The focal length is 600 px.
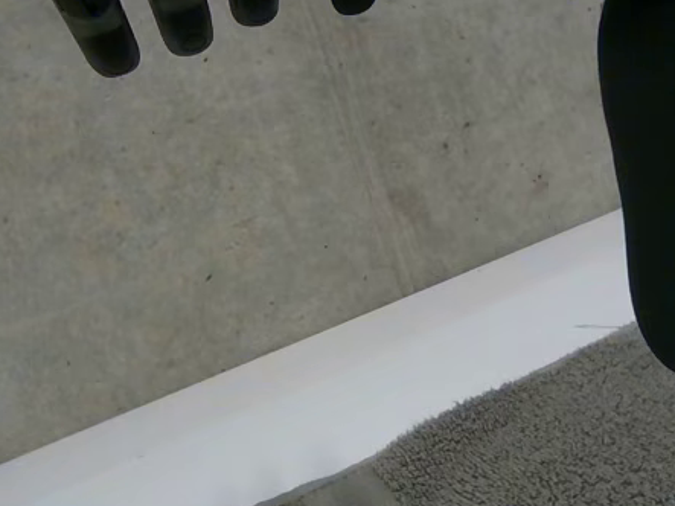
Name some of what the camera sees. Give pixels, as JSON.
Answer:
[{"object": "towel", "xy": [616, 479]}]

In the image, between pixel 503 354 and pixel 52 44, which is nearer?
pixel 503 354

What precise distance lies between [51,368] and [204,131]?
281mm

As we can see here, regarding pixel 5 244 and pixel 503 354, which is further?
pixel 5 244

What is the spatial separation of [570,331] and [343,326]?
27.2 centimetres

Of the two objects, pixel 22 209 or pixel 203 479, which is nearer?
pixel 203 479

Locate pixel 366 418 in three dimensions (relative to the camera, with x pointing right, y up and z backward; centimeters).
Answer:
(2.1, -11.6, -42.3)

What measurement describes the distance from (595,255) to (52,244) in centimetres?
54.9

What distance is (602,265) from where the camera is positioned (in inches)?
22.65

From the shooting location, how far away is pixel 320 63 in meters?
0.66

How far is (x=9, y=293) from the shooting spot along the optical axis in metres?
0.59

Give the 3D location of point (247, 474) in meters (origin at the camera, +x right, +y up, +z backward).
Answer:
(-0.059, -0.147, -0.402)

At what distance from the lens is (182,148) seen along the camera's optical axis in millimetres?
628

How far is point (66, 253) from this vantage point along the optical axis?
0.60 meters

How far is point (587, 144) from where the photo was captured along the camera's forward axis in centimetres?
75.9

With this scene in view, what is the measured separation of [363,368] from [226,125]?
299 millimetres

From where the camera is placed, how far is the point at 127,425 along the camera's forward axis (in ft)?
1.90

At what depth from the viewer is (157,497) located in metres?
0.41
